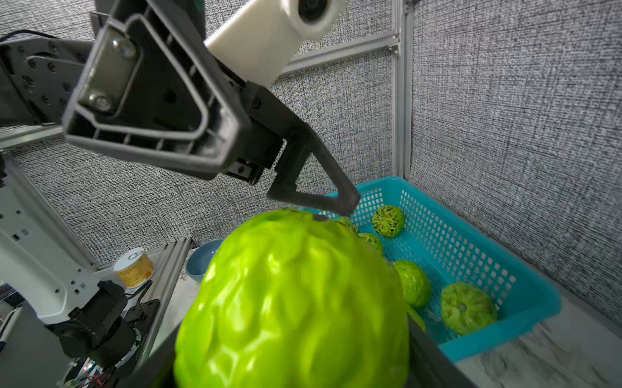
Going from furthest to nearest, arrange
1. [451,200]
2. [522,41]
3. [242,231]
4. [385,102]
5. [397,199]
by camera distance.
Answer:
[385,102]
[451,200]
[397,199]
[522,41]
[242,231]

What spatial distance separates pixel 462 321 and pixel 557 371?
0.383ft

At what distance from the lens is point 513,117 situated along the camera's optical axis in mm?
376

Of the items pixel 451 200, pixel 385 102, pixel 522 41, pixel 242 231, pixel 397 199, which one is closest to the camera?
pixel 242 231

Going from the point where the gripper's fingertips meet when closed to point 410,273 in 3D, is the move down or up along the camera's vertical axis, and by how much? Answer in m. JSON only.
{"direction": "down", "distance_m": 0.080}

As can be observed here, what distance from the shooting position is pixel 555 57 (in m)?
0.303

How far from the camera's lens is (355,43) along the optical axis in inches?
22.56

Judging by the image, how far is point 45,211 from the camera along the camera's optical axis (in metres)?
0.594

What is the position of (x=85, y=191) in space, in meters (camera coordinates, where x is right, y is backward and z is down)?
(-0.612, -0.610, 0.010)

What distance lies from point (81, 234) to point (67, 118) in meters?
0.840

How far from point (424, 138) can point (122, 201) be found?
89.8 cm

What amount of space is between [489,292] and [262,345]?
412mm

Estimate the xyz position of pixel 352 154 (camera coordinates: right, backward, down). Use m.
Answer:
(0.166, -0.724, -0.105)

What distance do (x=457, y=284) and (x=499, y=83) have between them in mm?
335

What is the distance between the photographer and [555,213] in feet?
1.162

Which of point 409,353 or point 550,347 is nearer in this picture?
point 409,353

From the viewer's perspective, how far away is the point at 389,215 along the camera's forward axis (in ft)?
1.617

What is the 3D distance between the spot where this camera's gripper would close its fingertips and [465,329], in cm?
32.4

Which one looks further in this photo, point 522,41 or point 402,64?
point 402,64

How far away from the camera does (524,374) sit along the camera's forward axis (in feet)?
0.923

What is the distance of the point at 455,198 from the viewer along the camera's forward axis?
56.1 centimetres

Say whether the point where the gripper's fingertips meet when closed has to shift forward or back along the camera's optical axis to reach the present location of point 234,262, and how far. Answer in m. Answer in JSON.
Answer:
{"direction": "back", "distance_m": 0.027}

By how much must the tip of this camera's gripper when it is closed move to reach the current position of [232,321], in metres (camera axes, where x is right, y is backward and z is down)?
(-0.019, 0.037, -0.017)

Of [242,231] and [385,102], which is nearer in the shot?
[242,231]

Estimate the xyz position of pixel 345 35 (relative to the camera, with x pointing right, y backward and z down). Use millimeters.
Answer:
(114, -578, -380)

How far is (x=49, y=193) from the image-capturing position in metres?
0.597

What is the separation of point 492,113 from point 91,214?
1.030 m
